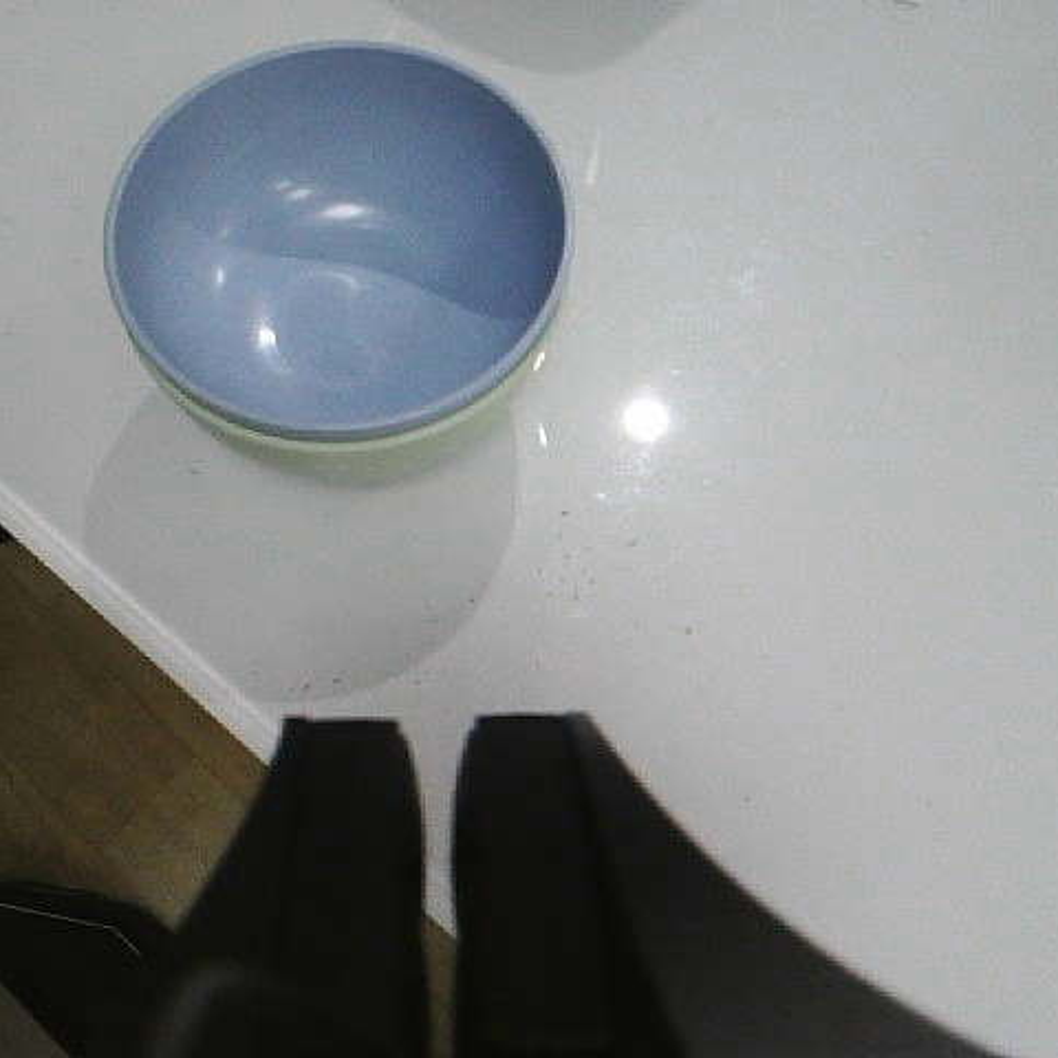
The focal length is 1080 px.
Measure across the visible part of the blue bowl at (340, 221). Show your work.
Physical size ≈ 13.0 cm
Edges: (106, 243), (567, 243)
Size in pixels = 567 - 106 = 461 px
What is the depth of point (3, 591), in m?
1.180
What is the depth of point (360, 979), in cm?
7.9
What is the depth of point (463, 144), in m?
0.342
